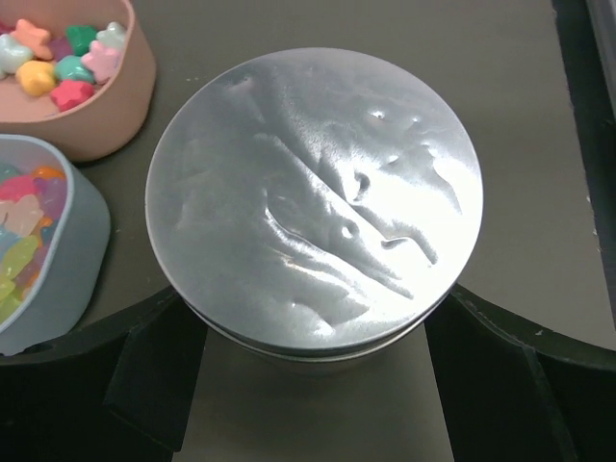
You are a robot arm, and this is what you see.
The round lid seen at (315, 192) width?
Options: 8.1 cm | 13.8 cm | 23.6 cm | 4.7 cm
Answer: 8.1 cm
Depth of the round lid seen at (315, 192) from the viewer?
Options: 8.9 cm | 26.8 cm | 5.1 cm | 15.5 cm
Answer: 8.9 cm
